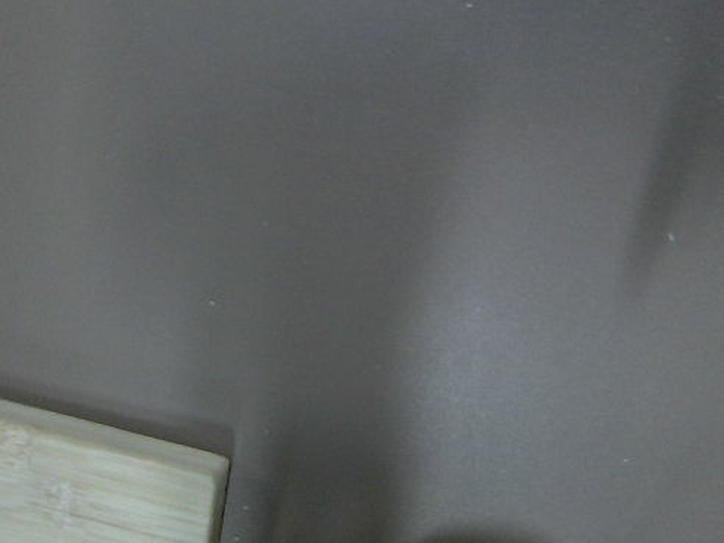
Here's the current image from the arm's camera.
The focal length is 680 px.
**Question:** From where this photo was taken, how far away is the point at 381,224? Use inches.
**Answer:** 10.1 in.

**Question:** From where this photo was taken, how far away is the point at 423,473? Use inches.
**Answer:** 10.9 in.

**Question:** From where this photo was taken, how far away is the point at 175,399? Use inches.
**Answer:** 11.3 in.

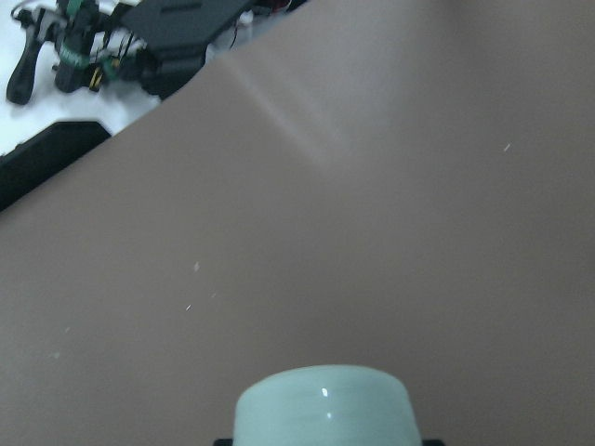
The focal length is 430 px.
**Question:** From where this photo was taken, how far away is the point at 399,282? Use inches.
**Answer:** 16.8 in.

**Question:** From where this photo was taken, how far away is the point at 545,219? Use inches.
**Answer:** 16.9 in.

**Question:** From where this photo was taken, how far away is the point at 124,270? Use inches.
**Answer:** 18.4 in.

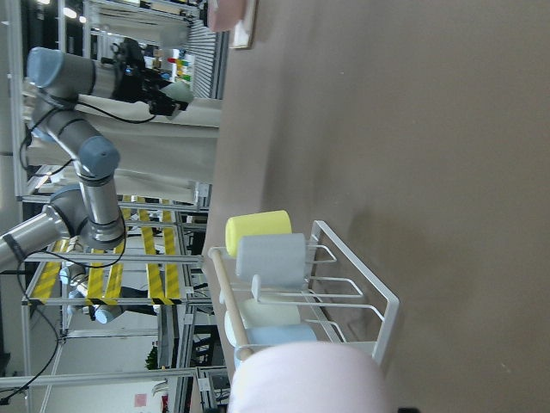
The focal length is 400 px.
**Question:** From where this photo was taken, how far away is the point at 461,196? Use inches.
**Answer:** 14.5 in.

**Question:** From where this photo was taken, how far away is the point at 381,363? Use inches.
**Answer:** 18.5 in.

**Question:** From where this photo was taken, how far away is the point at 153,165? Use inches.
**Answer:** 85.3 in.

